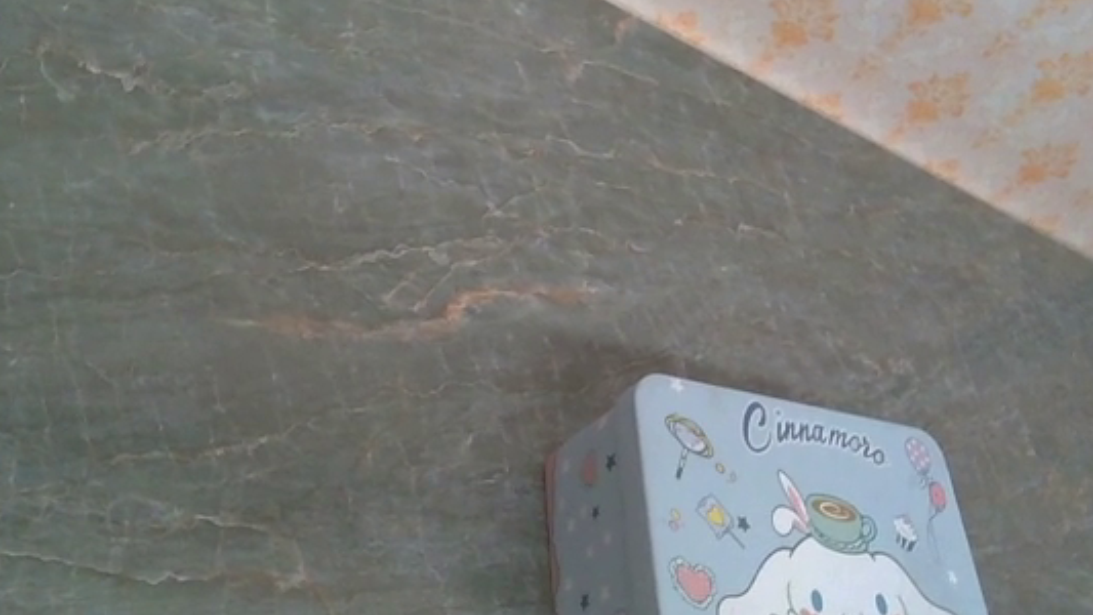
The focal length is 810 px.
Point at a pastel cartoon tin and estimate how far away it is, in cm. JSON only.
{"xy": [761, 564], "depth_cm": 28.9}
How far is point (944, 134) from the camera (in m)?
0.670
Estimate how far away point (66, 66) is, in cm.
31.9
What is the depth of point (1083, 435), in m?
0.605
